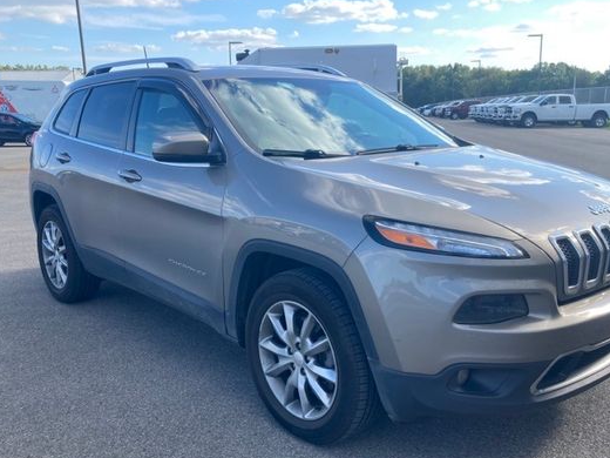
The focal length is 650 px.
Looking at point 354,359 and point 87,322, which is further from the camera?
point 87,322

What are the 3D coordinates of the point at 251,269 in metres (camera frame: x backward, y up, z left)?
(-3.44, -0.21, 0.28)

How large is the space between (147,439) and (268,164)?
1526mm

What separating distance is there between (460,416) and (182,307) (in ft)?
6.35

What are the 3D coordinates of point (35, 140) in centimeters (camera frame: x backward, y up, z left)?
(-584, 78, 236)

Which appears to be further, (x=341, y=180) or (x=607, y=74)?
(x=607, y=74)

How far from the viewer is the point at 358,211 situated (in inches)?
113

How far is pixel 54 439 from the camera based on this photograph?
3.33 meters

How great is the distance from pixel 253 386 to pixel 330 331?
3.75 feet

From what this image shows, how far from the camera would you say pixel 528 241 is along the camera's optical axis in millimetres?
2634

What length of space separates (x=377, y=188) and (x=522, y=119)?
36749 millimetres

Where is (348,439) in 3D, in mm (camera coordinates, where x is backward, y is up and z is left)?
(-3147, -1030, -215)

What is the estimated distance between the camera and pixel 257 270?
3.46 m

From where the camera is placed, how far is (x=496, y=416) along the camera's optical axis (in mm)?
2667

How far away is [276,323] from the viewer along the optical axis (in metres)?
3.28

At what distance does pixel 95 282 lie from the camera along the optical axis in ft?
17.9

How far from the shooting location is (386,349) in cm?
274

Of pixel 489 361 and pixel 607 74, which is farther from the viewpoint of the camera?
pixel 607 74

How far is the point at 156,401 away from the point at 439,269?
1.97 meters

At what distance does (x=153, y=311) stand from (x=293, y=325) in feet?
7.87

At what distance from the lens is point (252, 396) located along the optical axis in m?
3.77

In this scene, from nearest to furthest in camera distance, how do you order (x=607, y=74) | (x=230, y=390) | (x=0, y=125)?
1. (x=230, y=390)
2. (x=0, y=125)
3. (x=607, y=74)

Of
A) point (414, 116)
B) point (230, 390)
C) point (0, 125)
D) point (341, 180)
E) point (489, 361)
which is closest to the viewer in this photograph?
point (489, 361)
